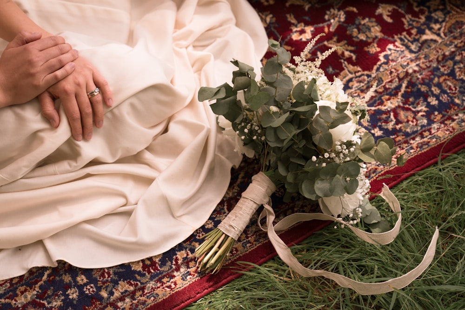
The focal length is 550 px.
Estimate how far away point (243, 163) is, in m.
1.081
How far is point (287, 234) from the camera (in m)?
1.000
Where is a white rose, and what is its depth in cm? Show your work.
Location: (346, 199)
Edges: (325, 214), (368, 181)
Apparent size = sqrt((368 - 325)^2 + (214 - 181)^2) = 54 px
Physical size ≈ 9.0 cm
Depth = focal length * physical size / apparent size = 550 * 9.0 / 54 = 91.7 cm
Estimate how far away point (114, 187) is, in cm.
96.2
